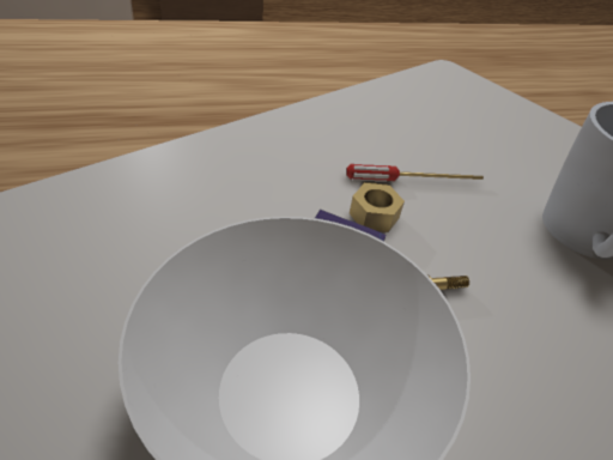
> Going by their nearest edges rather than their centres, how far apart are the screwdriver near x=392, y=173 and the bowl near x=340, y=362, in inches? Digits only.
5
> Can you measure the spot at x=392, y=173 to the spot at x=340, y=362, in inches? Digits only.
7
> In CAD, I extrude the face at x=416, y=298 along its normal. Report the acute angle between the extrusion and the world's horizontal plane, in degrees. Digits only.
31
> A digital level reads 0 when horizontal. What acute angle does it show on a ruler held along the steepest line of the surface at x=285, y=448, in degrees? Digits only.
0
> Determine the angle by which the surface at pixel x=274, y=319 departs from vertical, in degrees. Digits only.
37
